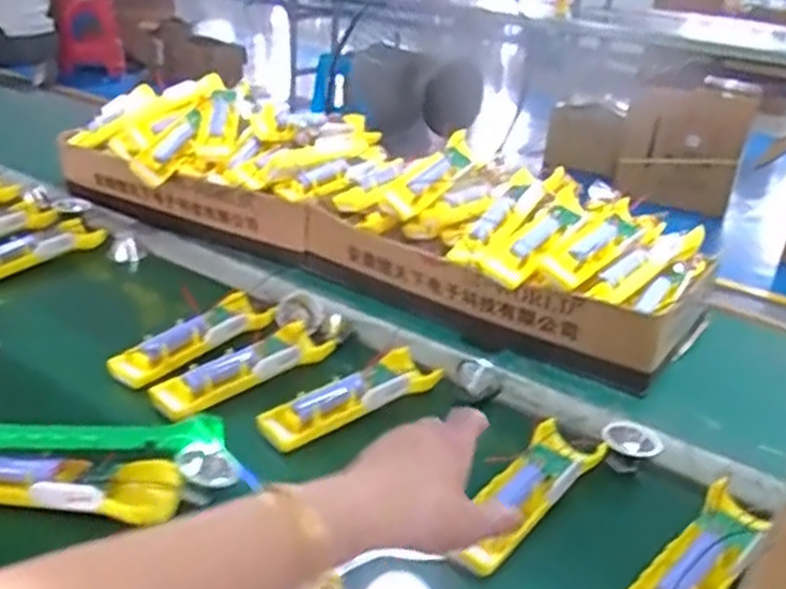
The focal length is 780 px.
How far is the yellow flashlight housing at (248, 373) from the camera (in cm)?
69.8
